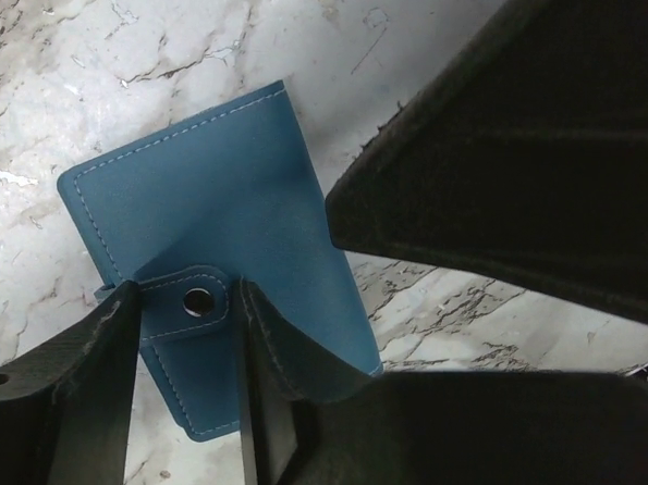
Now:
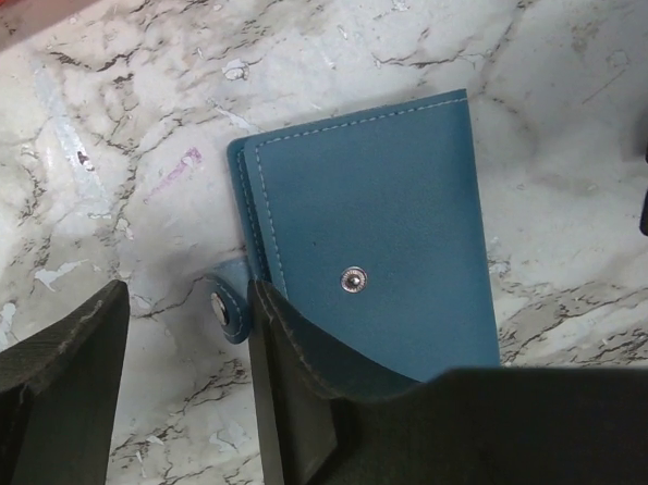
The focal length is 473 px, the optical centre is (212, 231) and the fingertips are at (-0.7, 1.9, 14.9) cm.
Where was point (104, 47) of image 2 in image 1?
out of view
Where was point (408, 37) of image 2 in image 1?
[147, 49]
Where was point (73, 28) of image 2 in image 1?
out of view
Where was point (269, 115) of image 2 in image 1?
[33, 163]
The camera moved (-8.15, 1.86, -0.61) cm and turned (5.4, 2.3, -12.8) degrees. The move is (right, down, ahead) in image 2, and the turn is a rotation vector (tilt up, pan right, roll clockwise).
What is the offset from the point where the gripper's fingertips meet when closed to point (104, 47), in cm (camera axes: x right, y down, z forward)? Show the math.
In image 1: out of view, so can't triangulate
Depth ≈ 16.1 cm
Right of the camera = (x − centre x) × depth ÷ focal length = (104 − 212) × 16.1 ÷ 473 = -3.7 cm
Down from the camera = (y − centre y) × depth ÷ focal length = (47 − 231) × 16.1 ÷ 473 = -6.3 cm
Offset = (right, down, depth) − fingertips = (-3.7, -6.3, 16.1) − (-0.7, 1.9, 14.9) = (-3.0, -8.2, 1.2) cm
Is that point where the fingertips would close? no
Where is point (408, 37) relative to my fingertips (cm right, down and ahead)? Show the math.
In image 1: (147, 49)
Lens distortion: small
Without the rotation = (147, 49) rotated by (-5.4, -2.3, 12.8) degrees = (166, 86)
Parallax in x = 166 − 408 = -242 px
Pixels from centre = 166 − 212 = -46 px
Depth = (focal length × move right − pixels from centre × move ahead) ÷ parallax = (473 × (-8.15) − (-46) × (-0.61)) ÷ (-242) = (-3854.95 − 28.06) ÷ (-242) = -3883.01 ÷ (-242) = 16.0 cm
Right of the camera = (x − centre x) × depth ÷ focal length = (408 − 212) × 16.0 ÷ 473 = 6.6 cm
Down from the camera = (y − centre y) × depth ÷ focal length = (37 − 231) × 16.0 ÷ 473 = -6.6 cm
Offset = (right, down, depth) − fingertips = (6.6, -6.6, 16.0) − (-0.7, 1.9, 14.9) = (7.3, -8.5, 1.1) cm
Is that point where the fingertips would close? no
